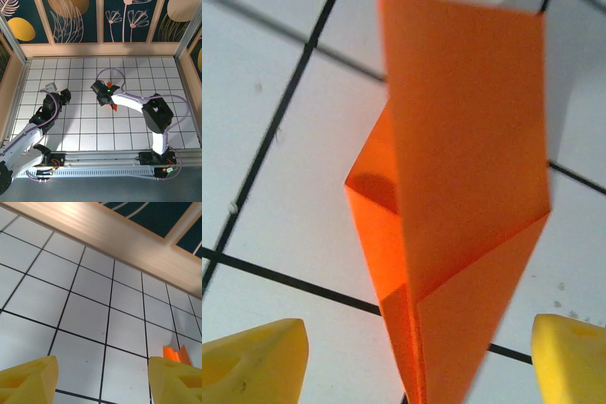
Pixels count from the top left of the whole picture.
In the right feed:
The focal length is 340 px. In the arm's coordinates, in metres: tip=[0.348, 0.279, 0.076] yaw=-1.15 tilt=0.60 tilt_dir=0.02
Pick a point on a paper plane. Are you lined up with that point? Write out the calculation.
Paper plane: at (453, 215)
Where the gripper would land, going straight down: (381, 298)
Offset right in the image ≈ 0.032 m
Offset up in the image ≈ 0.036 m
Image right, in the arm's axes = (cos(yaw), sin(yaw)) = (cos(-1.15), sin(-1.15)) = (0.408, -0.913)
Image up, in the arm's axes = (-sin(yaw), cos(yaw)) = (0.913, 0.408)
Move = offset right × image right + offset up × image up = 0.032 × (0.408, -0.913) + 0.036 × (0.913, 0.408) = (0.046, -0.015) m
New position = tip + move = (0.348, 0.279) + (0.046, -0.015) = (0.394, 0.264) m
Distance to move = √(0.046² + (-0.015)²) = 0.048 m
Lined up (within 0.02 m)? 0.048 ≥ 0.02, so no
